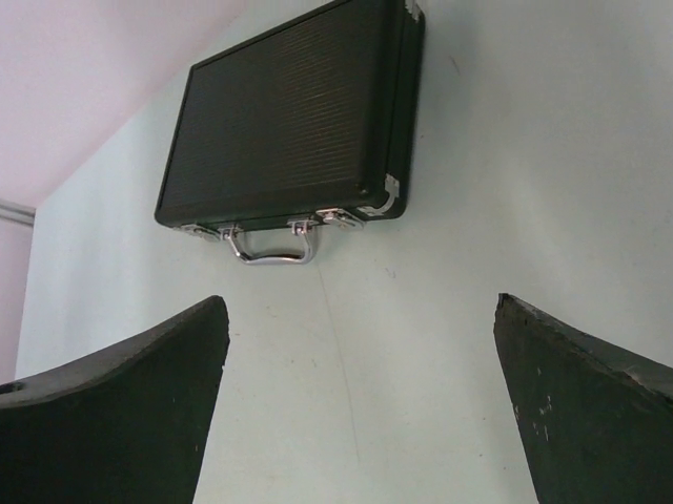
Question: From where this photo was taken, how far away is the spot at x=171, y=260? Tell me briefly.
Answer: Roughly 58.0 centimetres from the viewpoint.

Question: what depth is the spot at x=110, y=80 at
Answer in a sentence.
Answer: The camera is 73.3 centimetres from the spot at x=110, y=80.

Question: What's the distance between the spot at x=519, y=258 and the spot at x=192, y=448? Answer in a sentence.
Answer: They're about 25.9 centimetres apart.

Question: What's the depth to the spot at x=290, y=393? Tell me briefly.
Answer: About 41.0 centimetres.

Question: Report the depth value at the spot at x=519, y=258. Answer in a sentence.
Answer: The spot at x=519, y=258 sits about 31.2 centimetres away.

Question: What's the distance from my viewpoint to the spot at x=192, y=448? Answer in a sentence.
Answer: The camera is 11.9 centimetres from the spot at x=192, y=448.

